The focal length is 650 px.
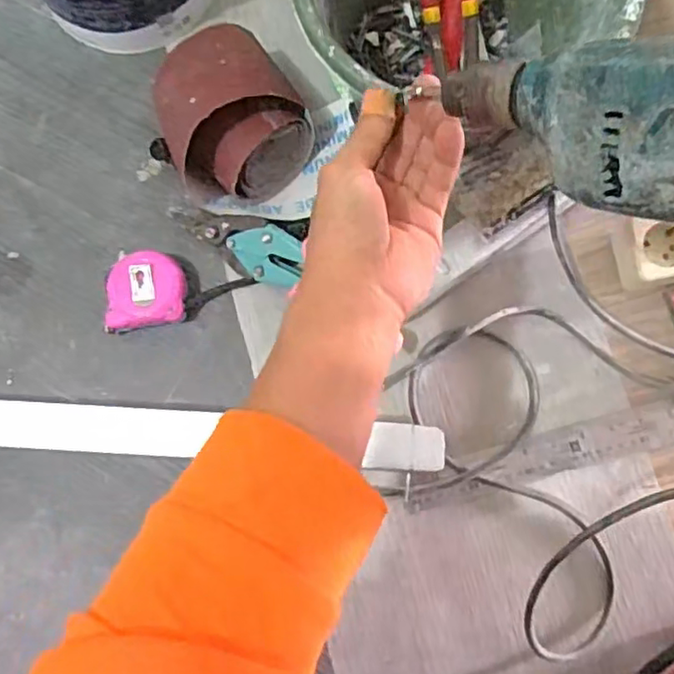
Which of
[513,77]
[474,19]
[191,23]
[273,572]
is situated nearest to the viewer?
[273,572]

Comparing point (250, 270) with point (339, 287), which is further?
point (250, 270)

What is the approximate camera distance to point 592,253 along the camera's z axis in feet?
1.883

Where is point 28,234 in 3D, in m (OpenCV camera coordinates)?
(-0.281, -0.093, 0.592)

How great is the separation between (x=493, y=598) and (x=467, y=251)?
0.289 metres

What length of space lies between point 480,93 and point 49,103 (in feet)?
1.506

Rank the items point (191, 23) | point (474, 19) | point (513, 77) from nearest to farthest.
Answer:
point (513, 77), point (474, 19), point (191, 23)

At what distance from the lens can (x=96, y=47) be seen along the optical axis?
0.617 m

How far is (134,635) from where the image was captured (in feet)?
0.744

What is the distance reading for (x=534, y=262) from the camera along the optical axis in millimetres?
577

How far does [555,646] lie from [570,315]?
27.4 cm

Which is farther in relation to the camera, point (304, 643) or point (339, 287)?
point (339, 287)

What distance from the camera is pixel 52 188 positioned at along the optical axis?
0.598 m

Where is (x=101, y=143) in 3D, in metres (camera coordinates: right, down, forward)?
(-0.220, -0.180, 0.604)

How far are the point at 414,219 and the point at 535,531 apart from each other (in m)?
0.305

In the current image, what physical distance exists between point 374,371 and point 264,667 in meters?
0.147

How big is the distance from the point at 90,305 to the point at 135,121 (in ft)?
0.583

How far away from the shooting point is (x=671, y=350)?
0.540 m

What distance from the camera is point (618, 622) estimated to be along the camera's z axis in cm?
52.9

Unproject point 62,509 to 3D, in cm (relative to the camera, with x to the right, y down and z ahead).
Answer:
(-23.4, 14.7, 55.2)

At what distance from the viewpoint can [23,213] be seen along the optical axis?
594 mm

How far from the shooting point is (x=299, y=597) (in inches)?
10.31

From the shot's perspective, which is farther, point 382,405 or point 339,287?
point 382,405
